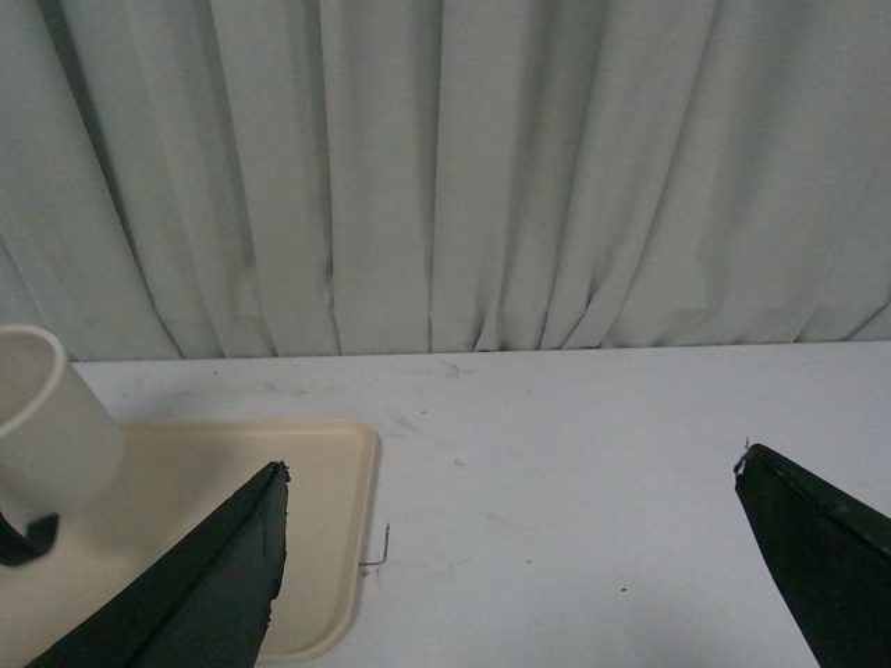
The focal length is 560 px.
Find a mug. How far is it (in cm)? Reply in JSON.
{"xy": [42, 433], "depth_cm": 28.8}
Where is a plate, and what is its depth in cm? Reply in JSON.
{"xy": [327, 480], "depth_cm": 46.1}
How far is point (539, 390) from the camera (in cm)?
57.1
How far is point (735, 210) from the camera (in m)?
0.522
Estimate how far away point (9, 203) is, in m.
0.486
